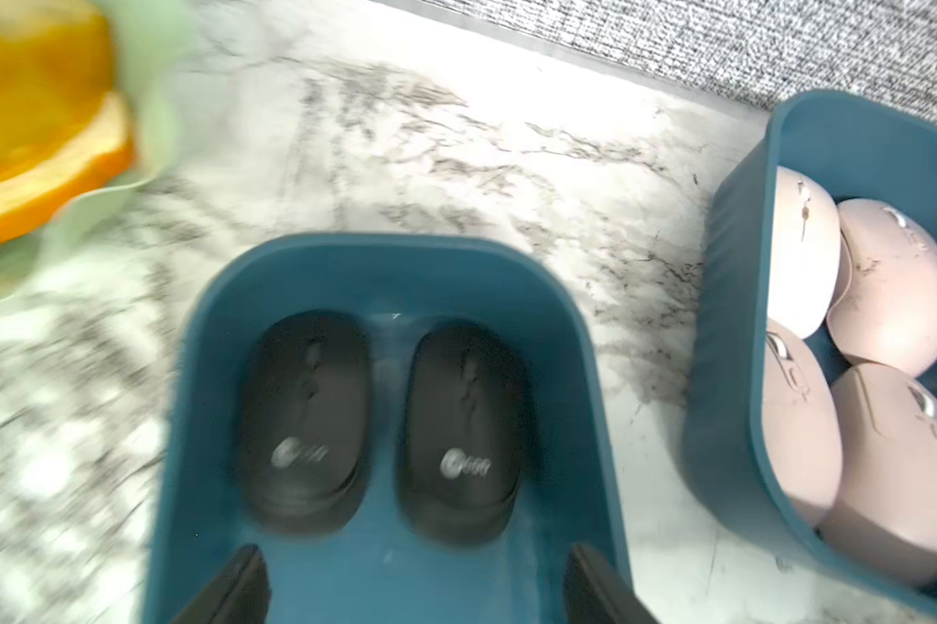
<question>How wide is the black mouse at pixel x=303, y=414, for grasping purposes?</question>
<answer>roughly 5.3 centimetres</answer>
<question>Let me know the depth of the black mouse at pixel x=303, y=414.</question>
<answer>Around 19.5 centimetres.</answer>
